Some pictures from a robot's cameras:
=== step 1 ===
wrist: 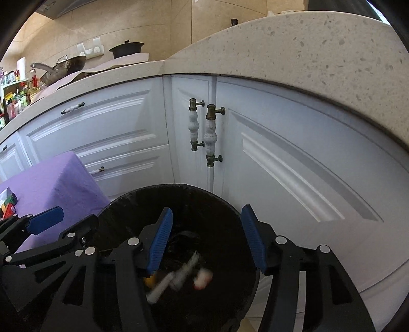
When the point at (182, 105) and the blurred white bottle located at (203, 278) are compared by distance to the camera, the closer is the blurred white bottle located at (203, 278).
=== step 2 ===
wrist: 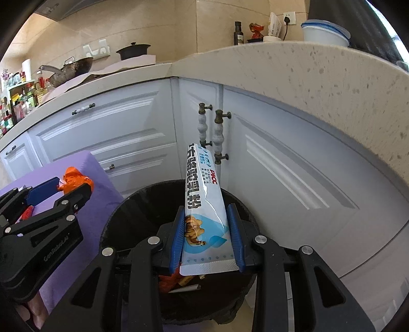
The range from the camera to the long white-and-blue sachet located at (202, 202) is 11 cm.
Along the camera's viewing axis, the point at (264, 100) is 18 cm out.
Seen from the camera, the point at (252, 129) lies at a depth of 23 cm.
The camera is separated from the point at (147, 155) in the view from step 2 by 72 cm.
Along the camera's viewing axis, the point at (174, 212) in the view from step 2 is 35 cm out.
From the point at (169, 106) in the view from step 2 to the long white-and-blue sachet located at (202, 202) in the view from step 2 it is 62 cm.
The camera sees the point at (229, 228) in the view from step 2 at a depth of 10 cm.
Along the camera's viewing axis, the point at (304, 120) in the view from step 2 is 13 cm out.
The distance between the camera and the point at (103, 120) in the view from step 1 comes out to 51 cm.
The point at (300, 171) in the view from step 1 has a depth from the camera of 13 cm.
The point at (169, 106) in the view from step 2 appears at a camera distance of 62 cm.
